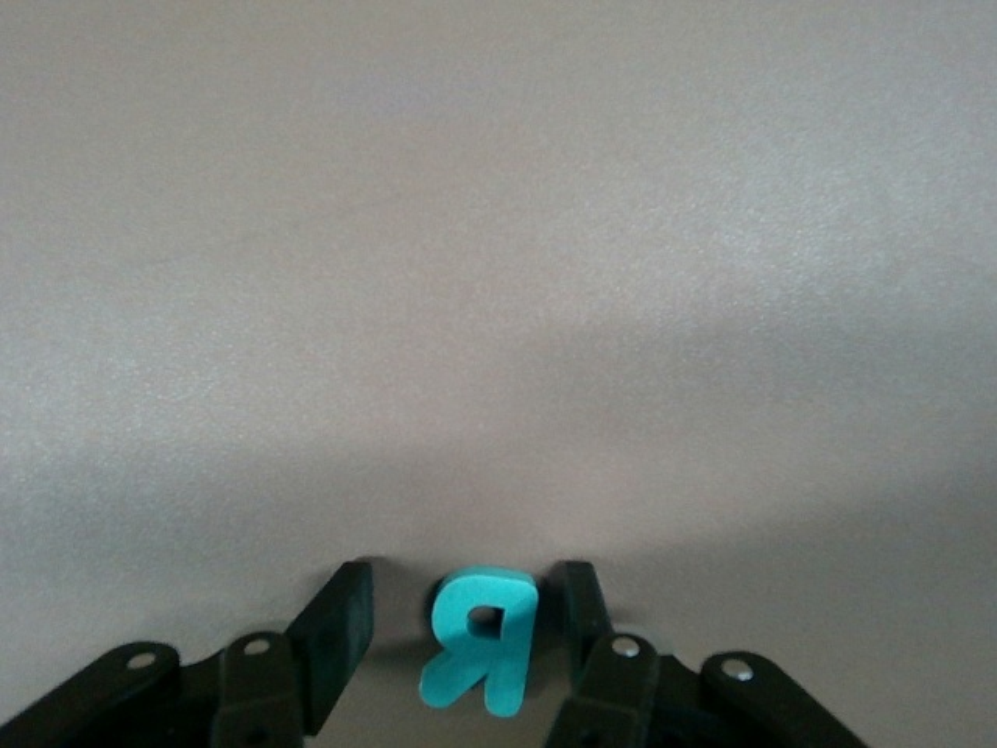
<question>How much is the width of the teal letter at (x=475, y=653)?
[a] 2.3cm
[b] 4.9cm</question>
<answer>a</answer>
